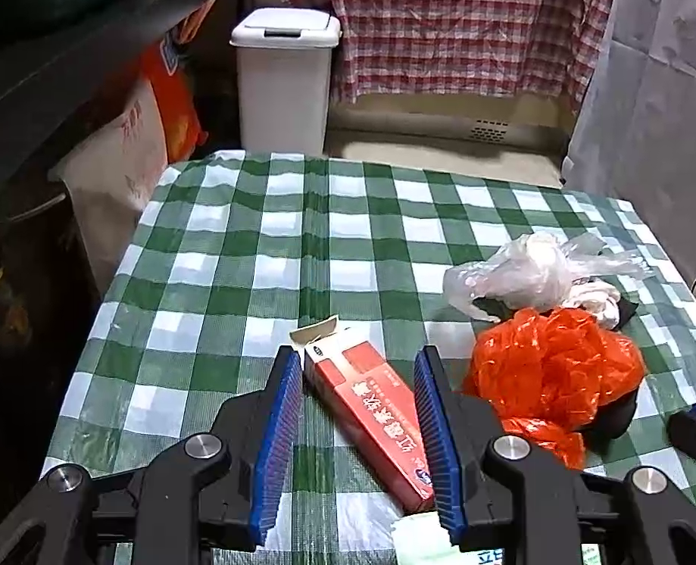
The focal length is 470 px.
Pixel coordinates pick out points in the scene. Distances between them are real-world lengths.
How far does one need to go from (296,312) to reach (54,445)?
173mm

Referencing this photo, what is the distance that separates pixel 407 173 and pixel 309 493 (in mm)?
318

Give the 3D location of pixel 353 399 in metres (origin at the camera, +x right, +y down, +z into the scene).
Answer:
(0.002, 0.059, 0.229)

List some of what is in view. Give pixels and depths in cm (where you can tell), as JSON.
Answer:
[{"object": "white lidded bin", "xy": [283, 82], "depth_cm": 78.5}, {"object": "crumpled orange plastic bag", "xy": [547, 378], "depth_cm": 19.7}, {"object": "red carton", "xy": [369, 414], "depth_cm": 22.3}, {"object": "green checked tablecloth", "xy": [237, 233], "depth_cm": 35.2}, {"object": "clear plastic bag", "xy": [533, 272]}]

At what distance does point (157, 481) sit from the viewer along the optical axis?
7.0cm

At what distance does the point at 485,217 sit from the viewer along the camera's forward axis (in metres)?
0.401

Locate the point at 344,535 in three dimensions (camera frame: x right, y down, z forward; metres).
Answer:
(-0.002, 0.120, 0.199)

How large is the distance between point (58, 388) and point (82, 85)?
1.140 feet

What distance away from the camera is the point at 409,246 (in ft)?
1.181

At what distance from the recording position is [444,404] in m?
0.095

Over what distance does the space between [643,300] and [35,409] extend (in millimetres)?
599

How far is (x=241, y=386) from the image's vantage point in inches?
10.05

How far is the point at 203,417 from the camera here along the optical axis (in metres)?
0.238

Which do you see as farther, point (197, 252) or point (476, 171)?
point (476, 171)

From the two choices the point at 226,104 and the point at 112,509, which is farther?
the point at 226,104

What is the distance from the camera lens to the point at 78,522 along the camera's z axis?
0.059 meters

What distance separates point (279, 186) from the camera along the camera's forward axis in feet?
1.329

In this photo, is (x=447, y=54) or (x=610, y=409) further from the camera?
(x=447, y=54)
